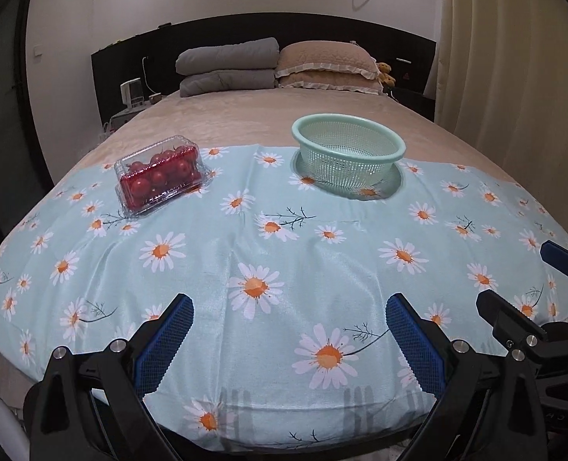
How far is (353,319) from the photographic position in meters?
0.22

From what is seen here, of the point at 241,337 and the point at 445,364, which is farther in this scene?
the point at 241,337

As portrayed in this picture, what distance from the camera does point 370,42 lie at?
1349 mm

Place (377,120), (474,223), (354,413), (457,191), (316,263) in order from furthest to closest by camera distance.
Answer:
(377,120), (457,191), (474,223), (316,263), (354,413)

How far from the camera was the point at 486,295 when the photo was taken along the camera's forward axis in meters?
0.10

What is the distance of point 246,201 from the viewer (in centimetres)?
35.4

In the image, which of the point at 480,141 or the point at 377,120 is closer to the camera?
the point at 377,120

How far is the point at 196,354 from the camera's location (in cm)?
19.3

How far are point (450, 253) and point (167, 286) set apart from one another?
0.36 meters

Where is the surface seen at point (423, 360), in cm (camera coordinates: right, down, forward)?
(5.2, 4.9, 6.9)

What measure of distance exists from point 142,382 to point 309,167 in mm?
401

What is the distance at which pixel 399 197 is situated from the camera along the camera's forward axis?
377mm

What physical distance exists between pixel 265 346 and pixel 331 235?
0.17m

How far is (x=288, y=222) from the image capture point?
32.4 cm

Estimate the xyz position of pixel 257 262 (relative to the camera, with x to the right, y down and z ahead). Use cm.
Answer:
(-3.0, 3.6, 26.7)

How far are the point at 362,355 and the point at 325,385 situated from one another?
45 millimetres

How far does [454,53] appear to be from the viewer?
0.99 meters
